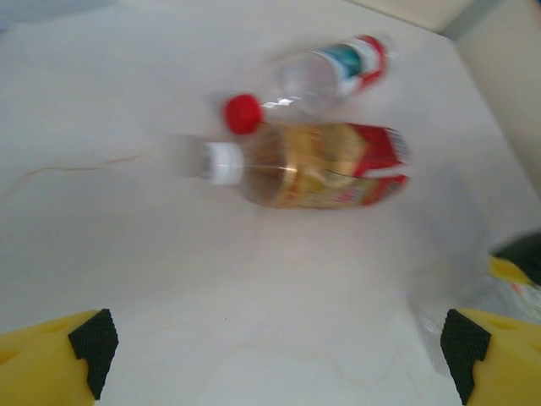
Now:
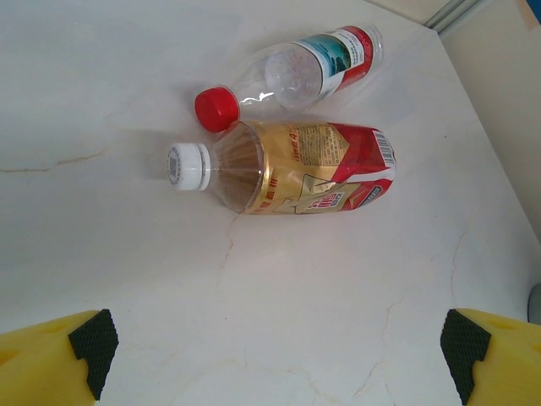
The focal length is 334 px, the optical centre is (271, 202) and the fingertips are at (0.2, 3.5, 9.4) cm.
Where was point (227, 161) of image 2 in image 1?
[254, 159]
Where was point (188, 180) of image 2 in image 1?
[220, 176]
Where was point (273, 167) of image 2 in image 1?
[296, 163]
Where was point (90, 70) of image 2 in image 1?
[130, 83]
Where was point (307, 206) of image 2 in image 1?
[328, 201]
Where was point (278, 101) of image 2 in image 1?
[298, 105]
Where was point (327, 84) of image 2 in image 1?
[343, 88]
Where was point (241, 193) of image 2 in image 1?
[267, 187]
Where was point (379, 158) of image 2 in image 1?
[394, 154]
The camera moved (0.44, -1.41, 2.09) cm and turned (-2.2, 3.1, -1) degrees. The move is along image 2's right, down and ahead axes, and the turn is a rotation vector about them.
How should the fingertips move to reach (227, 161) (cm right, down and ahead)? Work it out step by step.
Match in image 1: (254, 159)
Lens distortion: small
Corrected for the turn = (254, 159) rotated by (2.2, -3.1, 1) degrees = (237, 145)
Disparity in y = 145 - 161 = -16 px
Pixels from centre = 145 - 202 = -57 px
Depth = (focal length * move down - pixels from centre * move ahead) / disparity = (334 * (-1.41) - (-57) * 2.09) / (-16) = (-470.94 - (-119.13)) / (-16) = -351.81 / (-16) = 22.0 cm
Right of the camera = (x - centre x) * depth / focal length = (227 - 271) * 22.0 / 334 = -2.9 cm
Down from the camera = (y - centre y) * depth / focal length = (161 - 202) * 22.0 / 334 = -2.7 cm
From the fingertips = (right, down, depth) - fingertips = (-2.9, -2.7, 22.0) - (0.2, 3.5, 9.4) = (-3.1, -6.2, 12.6) cm
Between the fingers? no
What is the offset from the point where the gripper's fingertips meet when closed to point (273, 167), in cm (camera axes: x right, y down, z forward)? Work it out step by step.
Match in image 1: (296, 163)
Lens distortion: small
Corrected for the turn = (296, 163) rotated by (2.2, -3.1, 1) degrees = (279, 150)
Disparity in y = 150 - 167 = -17 px
Pixels from centre = 150 - 202 = -52 px
Depth = (focal length * move down - pixels from centre * move ahead) / disparity = (334 * (-1.41) - (-52) * 2.09) / (-17) = (-470.94 - (-108.68)) / (-17) = -362.26 / (-17) = 21.3 cm
Right of the camera = (x - centre x) * depth / focal length = (273 - 271) * 21.3 / 334 = 0.1 cm
Down from the camera = (y - centre y) * depth / focal length = (167 - 202) * 21.3 / 334 = -2.2 cm
From the fingertips = (right, down, depth) - fingertips = (0.1, -2.2, 21.3) - (0.2, 3.5, 9.4) = (-0.1, -5.7, 11.9) cm
Between the fingers? no
